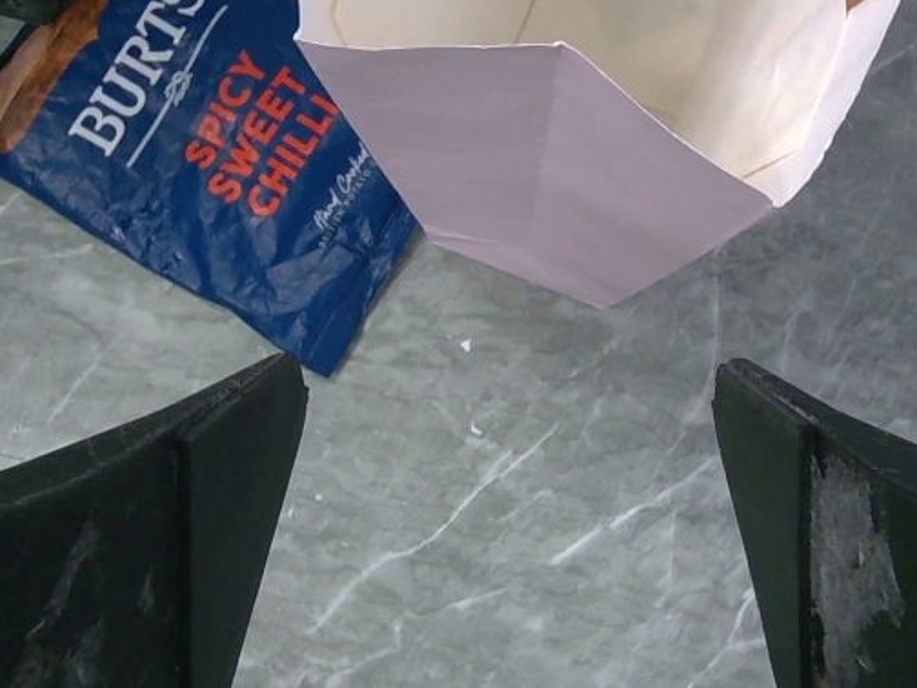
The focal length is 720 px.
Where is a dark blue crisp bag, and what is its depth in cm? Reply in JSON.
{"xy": [164, 115], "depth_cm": 29.2}
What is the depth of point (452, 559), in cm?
29.8
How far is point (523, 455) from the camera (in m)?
0.304
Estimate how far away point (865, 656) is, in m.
0.084
